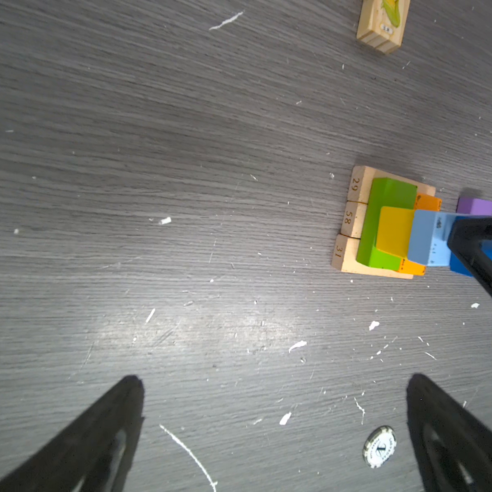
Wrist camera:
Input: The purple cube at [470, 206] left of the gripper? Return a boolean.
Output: false
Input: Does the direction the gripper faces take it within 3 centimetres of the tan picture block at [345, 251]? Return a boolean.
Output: false
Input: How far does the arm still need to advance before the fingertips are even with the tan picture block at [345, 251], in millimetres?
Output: 117 millimetres
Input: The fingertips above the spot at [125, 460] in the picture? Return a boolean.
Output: true
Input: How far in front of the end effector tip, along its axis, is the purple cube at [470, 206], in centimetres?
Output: 16.9 centimetres
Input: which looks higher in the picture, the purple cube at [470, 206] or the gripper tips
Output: the purple cube at [470, 206]
